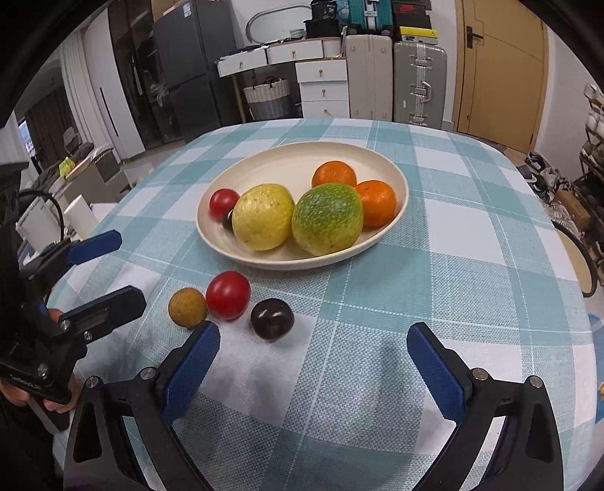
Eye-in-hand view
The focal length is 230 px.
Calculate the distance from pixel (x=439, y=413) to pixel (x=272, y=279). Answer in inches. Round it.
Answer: My estimate is 6 in.
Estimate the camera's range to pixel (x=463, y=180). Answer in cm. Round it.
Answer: The depth is 23 cm.
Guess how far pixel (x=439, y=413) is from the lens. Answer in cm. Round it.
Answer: It's roughly 10 cm from the lens.
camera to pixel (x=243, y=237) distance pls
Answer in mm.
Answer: It's 158 mm away.
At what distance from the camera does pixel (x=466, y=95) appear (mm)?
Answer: Maybe 1230 mm.
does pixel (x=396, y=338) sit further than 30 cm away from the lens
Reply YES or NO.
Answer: NO
